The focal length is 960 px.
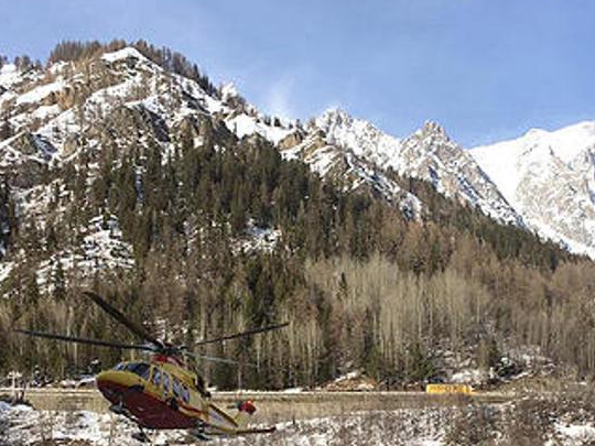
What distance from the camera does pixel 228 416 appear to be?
123 feet

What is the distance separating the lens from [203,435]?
1403 inches

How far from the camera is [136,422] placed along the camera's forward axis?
32.7 metres

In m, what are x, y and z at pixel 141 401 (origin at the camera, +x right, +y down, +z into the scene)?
(-5.03, 5.77, 30.88)

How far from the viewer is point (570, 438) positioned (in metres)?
78.9

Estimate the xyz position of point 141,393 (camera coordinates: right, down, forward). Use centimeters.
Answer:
(-500, 549, 3070)

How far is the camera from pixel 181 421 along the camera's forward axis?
32940 mm

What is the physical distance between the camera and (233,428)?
37.5 m

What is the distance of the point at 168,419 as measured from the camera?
106ft

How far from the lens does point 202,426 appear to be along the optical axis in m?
34.5

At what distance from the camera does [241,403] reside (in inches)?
1637
